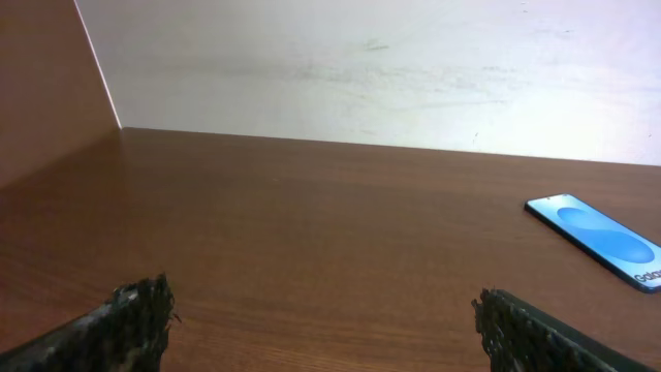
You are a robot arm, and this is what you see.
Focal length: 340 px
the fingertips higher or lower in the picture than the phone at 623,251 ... Lower.
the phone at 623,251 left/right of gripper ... Right.
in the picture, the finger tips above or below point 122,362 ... Above.
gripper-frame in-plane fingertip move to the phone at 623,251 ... Right by 31.5 centimetres and down by 14.8 centimetres.
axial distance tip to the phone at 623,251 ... 22.0 centimetres.
